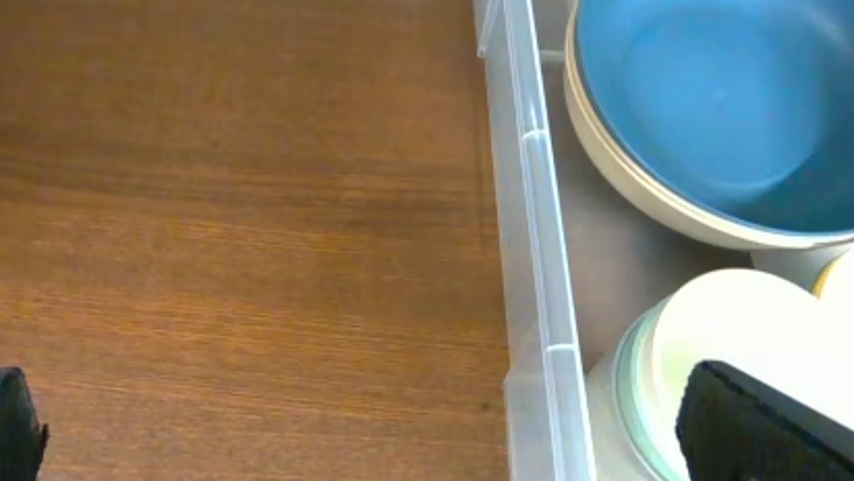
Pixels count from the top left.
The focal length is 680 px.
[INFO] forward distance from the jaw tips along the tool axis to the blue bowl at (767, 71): 32 cm
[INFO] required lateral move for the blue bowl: right
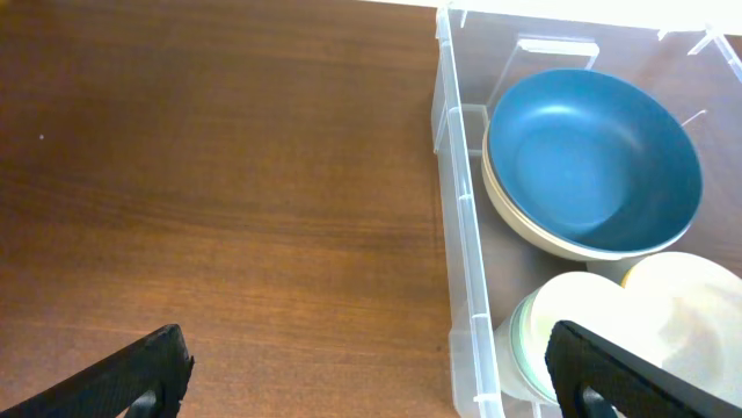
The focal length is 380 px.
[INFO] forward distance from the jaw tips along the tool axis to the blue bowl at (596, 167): 31 cm
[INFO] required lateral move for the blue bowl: right
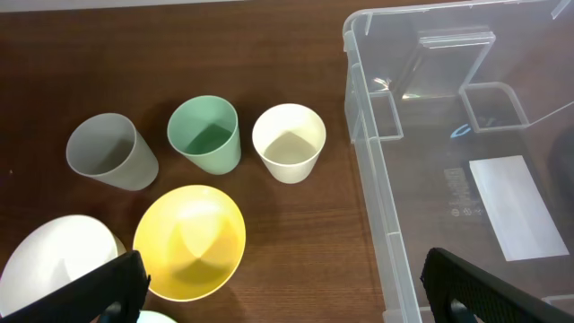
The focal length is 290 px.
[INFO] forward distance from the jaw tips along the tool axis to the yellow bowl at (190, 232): 21 cm
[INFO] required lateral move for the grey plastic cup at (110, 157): left
